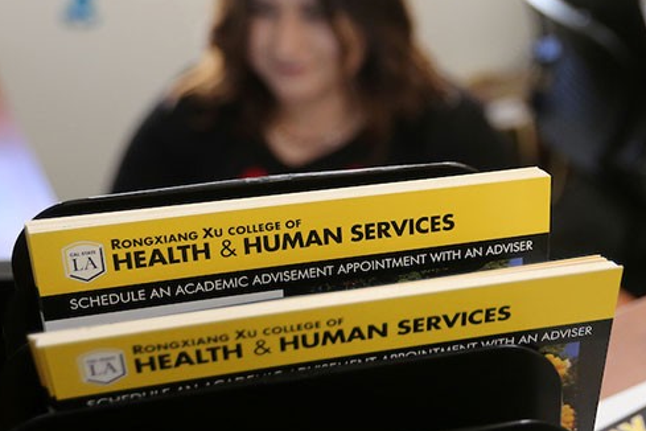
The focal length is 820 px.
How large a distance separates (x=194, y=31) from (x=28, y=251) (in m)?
1.92

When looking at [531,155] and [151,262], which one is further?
[531,155]

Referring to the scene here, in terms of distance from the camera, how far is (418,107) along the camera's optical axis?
1.31 m

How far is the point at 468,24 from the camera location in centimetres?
264

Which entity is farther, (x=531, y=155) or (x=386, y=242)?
(x=531, y=155)

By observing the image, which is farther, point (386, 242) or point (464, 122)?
point (464, 122)

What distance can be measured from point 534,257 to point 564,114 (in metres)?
1.57

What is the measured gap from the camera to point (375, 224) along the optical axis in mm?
424

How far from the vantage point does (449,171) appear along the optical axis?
453mm

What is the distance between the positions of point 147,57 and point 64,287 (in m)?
1.93

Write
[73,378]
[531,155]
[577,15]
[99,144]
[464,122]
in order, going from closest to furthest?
[73,378] < [464,122] < [577,15] < [99,144] < [531,155]

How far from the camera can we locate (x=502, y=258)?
0.44 metres

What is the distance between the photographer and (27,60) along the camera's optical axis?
2.11m

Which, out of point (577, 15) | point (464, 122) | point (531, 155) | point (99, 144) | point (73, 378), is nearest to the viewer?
point (73, 378)

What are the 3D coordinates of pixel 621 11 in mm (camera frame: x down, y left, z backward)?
(-386, -564, -1522)

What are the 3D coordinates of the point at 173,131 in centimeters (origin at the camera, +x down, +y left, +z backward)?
(-14, 25, -137)

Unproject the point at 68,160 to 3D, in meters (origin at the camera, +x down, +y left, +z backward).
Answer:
(-0.15, 0.70, -2.29)

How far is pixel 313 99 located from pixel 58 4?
1.02 meters

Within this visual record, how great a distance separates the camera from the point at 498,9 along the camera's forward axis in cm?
267

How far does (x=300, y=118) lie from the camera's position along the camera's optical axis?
1360 mm

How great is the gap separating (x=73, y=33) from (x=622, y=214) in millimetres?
1467

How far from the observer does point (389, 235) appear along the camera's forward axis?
1.40ft

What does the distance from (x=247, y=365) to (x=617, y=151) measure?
4.91ft
